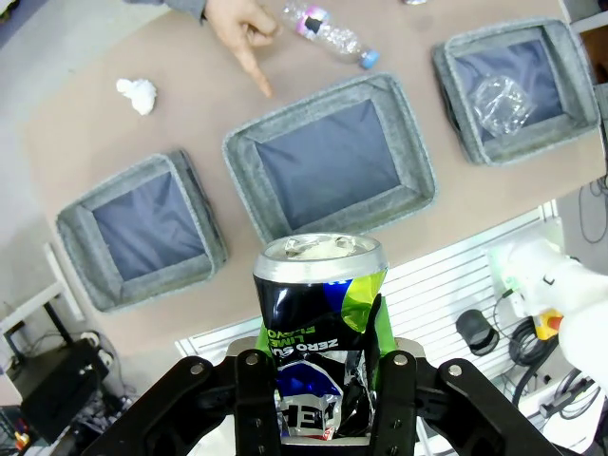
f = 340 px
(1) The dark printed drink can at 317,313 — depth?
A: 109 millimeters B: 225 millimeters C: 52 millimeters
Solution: A
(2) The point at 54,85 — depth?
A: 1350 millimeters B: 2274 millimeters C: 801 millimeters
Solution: A
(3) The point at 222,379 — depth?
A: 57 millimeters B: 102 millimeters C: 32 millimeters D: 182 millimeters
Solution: B
